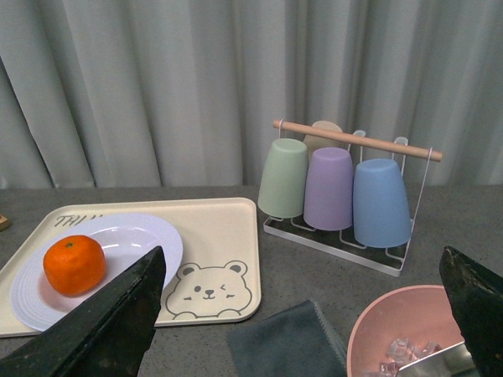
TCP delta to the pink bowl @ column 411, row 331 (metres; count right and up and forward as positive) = [0.145, -0.251, 0.153]
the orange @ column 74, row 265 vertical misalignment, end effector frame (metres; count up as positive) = -0.243
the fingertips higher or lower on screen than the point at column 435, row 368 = higher
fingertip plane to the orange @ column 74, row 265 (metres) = 0.241
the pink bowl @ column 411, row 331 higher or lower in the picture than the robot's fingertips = lower
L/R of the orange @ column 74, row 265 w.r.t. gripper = left
